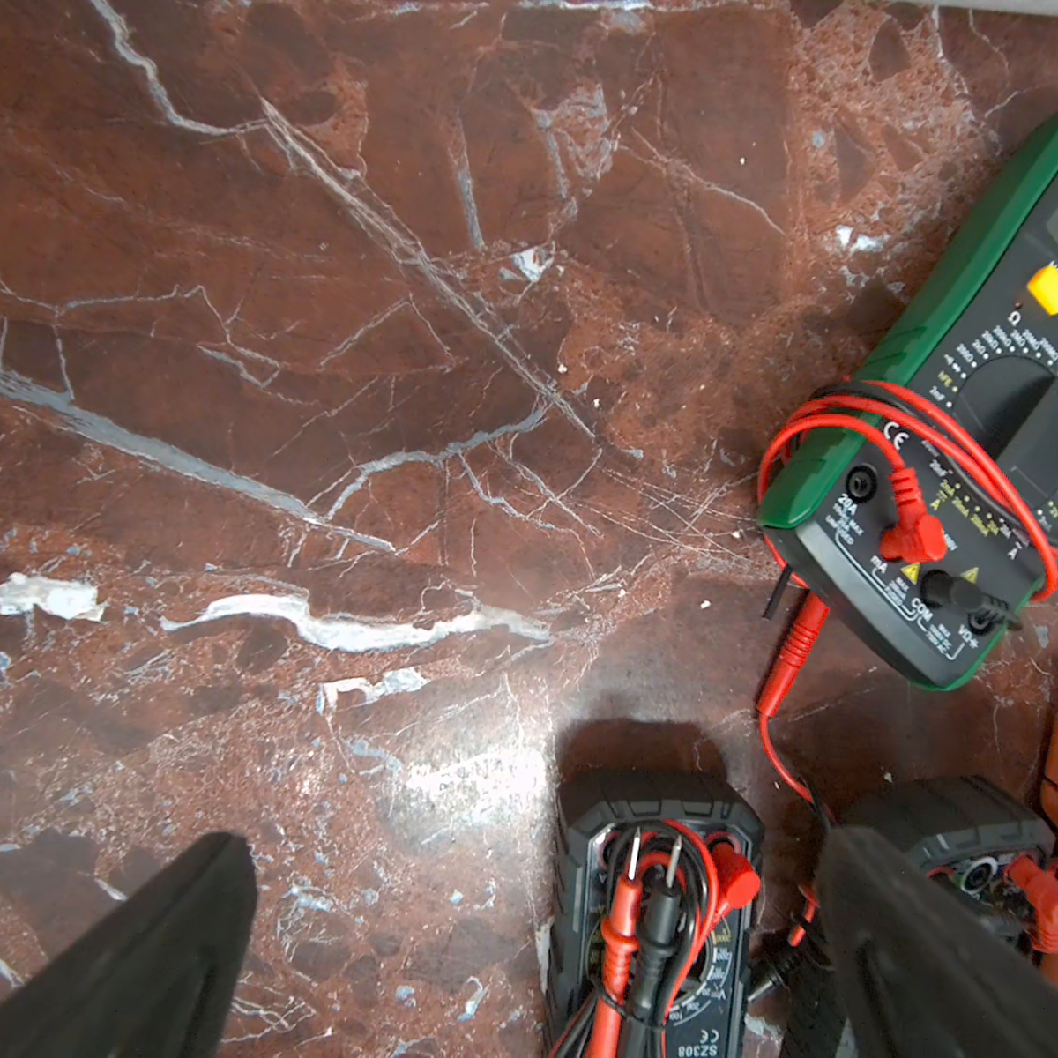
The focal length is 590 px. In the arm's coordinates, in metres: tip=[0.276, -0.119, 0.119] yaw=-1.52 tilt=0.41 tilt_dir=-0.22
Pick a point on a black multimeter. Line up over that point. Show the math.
Black multimeter: at (655, 908)
Where the gripper would land: (497, 656)
Error right in the image ≈ 0.040 m
Error up in the image ≈ -0.053 m
Image right, in the arm's axes = (cos(yaw), sin(yaw)) = (cos(-1.52), sin(-1.52)) = (0.051, -0.999)
Image up, in the arm's axes = (-sin(yaw), cos(yaw)) = (0.999, 0.051)
Move = error right · image right + error up · image up = 0.040 · (0.051, -0.999) + (-0.053) · (0.999, 0.051) = (-0.051, -0.043) m
Target = tip + move = (0.276, -0.119) + (-0.051, -0.043) = (0.225, -0.162) m
Distance to move = √((-0.051)² + (-0.043)²) = 0.067 m
Lined up to begin with (within 0.02 m)? 0.067 ≥ 0.02, so no
